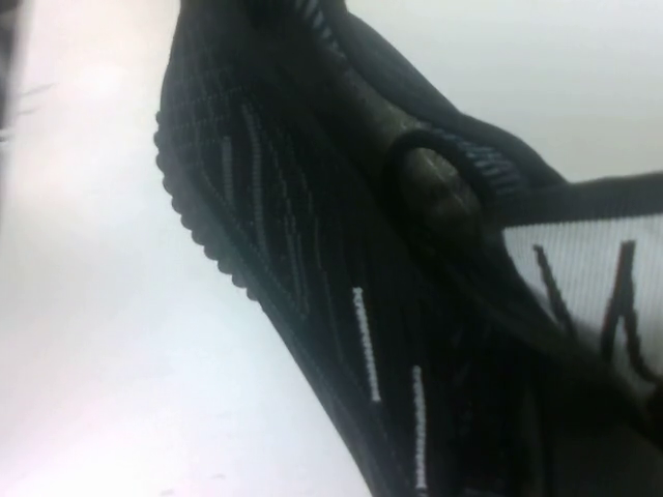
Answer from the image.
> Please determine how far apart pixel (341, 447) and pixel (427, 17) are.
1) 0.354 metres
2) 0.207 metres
1)
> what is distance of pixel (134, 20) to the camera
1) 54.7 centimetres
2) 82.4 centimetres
1)
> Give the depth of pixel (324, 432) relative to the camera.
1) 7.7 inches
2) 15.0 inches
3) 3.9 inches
2)
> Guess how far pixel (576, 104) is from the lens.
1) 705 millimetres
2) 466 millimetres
2)
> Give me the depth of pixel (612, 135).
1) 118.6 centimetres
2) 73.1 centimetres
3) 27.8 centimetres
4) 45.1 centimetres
4)
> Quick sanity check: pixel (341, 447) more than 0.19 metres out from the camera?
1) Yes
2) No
1)
